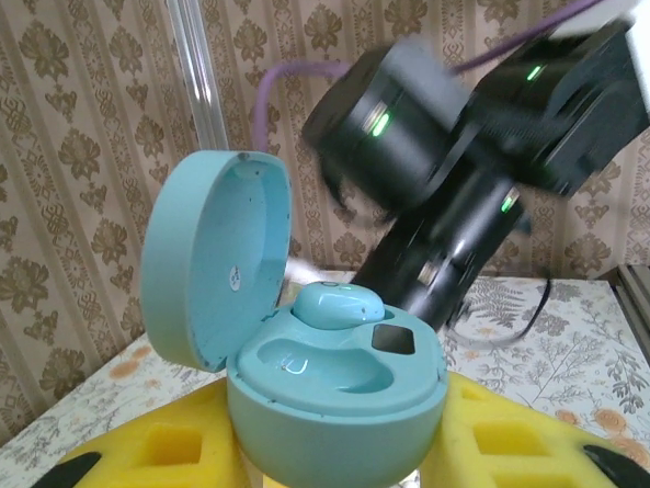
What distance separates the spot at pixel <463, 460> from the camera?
58 mm
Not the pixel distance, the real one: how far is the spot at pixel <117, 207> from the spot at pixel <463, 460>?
713 mm
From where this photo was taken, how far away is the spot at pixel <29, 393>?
547 mm
